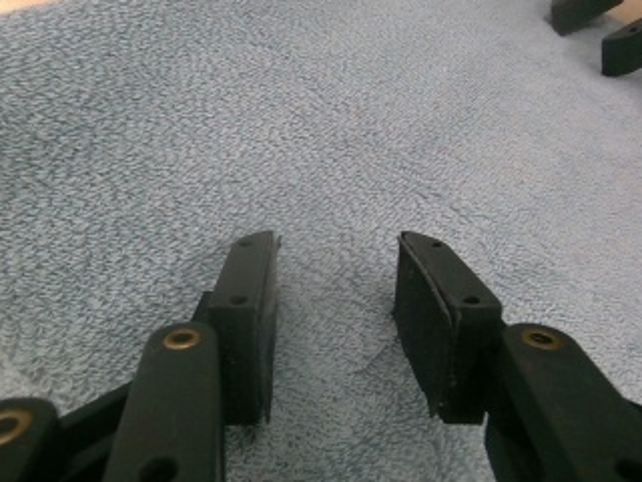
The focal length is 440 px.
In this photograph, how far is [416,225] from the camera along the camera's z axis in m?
0.151

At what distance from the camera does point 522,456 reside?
0.067 meters

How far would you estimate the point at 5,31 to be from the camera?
12.3cm

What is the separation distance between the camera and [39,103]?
11.3 cm

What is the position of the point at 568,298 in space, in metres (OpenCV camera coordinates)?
(0.095, 0.022, 0.172)

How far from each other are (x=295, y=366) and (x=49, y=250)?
60mm

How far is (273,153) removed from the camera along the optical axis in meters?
0.153

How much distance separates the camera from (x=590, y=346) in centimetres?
16.2

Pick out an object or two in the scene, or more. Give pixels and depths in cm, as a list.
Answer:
- terry cloth [171, 151]: 12.8 cm

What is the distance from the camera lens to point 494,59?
8.57 inches

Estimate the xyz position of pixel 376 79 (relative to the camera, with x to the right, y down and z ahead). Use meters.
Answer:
(0.023, -0.069, 0.188)

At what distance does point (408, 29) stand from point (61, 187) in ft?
0.568

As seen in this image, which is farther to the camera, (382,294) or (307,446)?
(382,294)

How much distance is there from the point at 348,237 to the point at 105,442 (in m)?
0.092

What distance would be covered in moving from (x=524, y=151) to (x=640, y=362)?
0.094 metres

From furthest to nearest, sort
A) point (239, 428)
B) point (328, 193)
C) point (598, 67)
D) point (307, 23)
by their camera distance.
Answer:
1. point (598, 67)
2. point (307, 23)
3. point (328, 193)
4. point (239, 428)

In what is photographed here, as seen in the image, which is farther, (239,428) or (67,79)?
(67,79)

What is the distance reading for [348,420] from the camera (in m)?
0.097
